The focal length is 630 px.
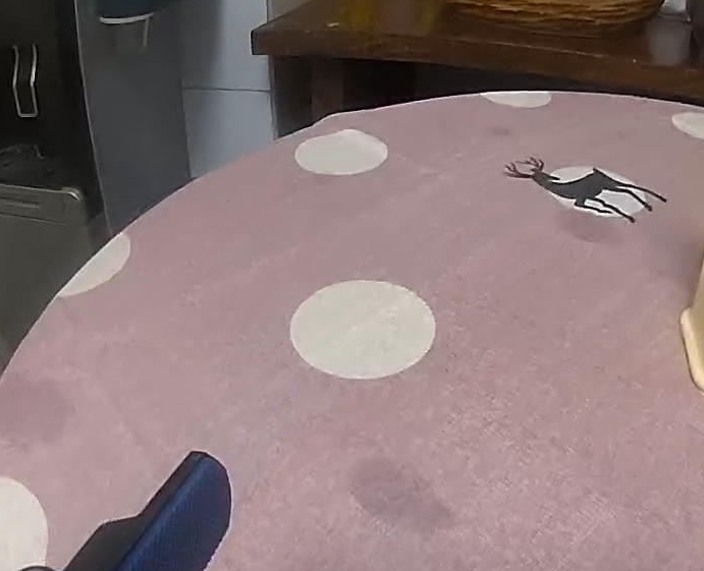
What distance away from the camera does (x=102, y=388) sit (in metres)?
0.271

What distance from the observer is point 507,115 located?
20.07 inches

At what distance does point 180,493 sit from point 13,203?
2.961ft

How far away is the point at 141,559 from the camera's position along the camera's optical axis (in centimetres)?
8.2

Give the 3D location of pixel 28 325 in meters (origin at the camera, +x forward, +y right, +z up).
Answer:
(1.002, -0.581, -0.070)

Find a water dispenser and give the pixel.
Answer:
(9, 39)

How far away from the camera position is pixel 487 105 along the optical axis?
52.9 centimetres

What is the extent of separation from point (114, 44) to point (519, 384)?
73.9 cm

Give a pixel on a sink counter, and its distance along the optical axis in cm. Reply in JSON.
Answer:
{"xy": [479, 27], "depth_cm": 79.1}

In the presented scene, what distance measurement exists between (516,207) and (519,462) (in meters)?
0.199

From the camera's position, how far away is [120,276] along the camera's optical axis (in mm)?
341

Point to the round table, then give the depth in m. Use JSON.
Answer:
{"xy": [376, 405], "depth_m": 0.255}

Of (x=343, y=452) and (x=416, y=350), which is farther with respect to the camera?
(x=416, y=350)

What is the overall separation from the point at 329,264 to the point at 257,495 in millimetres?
150

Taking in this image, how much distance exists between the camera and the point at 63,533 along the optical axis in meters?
0.208

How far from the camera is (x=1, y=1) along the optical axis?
2.164ft

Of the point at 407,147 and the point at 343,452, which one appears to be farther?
the point at 407,147

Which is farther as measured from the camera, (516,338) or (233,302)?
(233,302)

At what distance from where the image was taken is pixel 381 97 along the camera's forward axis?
935 mm

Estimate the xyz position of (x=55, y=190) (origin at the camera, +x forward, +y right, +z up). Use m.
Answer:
(0.803, -0.423, 0.127)
